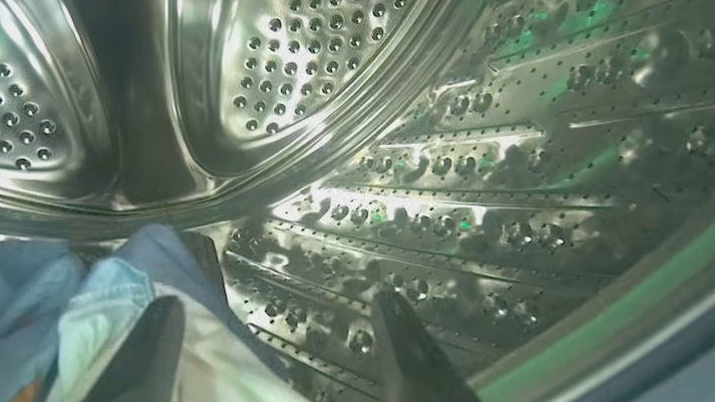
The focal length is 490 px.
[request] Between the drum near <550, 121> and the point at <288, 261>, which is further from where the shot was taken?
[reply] the point at <288, 261>
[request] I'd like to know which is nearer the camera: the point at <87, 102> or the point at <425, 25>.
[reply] the point at <87, 102>
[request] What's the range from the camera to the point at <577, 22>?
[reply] 29.3 centimetres
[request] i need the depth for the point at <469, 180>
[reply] 31.8 centimetres
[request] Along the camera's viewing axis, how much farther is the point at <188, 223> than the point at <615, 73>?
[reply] 10.4 centimetres
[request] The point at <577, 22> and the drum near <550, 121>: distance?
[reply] 5.5 centimetres
